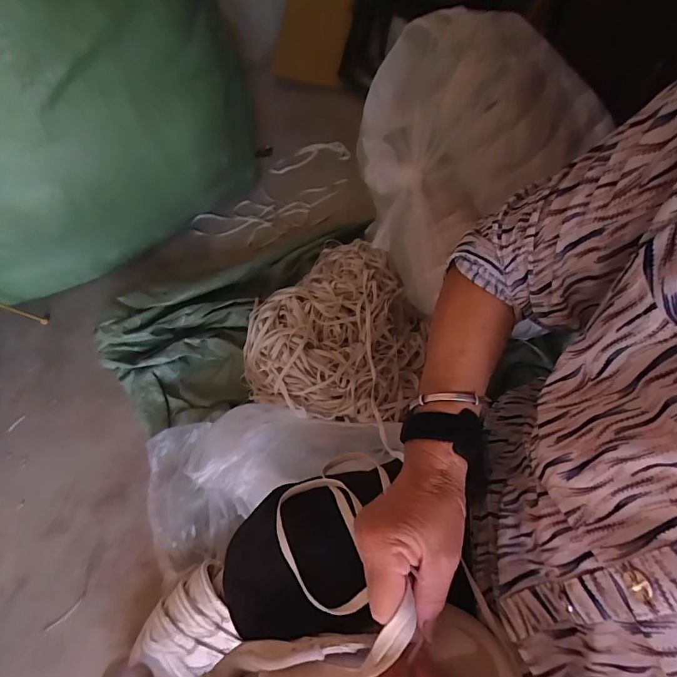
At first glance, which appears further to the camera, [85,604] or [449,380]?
[85,604]

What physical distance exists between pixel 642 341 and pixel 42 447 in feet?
3.691

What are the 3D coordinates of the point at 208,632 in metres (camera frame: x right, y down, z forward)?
(-0.188, 0.426, 0.572)

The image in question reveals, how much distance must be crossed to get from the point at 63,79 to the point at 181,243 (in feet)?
1.863

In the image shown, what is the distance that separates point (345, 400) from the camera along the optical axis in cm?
78.4

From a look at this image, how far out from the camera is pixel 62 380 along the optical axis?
99.7 centimetres

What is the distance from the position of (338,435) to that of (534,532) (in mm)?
378

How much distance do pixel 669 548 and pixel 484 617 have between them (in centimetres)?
18.8

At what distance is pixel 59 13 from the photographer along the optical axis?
0.691 m

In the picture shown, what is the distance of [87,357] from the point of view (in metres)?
1.024

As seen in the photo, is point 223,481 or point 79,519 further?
point 79,519

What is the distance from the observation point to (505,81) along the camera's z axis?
1.790ft

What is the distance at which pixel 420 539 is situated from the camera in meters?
0.263

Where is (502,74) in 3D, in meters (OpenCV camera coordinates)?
(0.228, -0.368, 0.549)

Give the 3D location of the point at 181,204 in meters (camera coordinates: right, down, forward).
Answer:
(-0.458, -0.390, 1.146)

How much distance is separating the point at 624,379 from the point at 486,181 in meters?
0.434

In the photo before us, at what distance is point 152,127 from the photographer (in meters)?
0.909

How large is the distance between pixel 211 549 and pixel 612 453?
2.254ft

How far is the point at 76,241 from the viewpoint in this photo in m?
1.048

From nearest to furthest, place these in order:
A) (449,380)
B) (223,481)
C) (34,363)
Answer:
(449,380)
(223,481)
(34,363)

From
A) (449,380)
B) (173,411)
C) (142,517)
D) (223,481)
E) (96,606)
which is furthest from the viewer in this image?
(173,411)

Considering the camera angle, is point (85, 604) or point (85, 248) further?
point (85, 248)

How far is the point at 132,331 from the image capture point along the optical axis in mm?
906
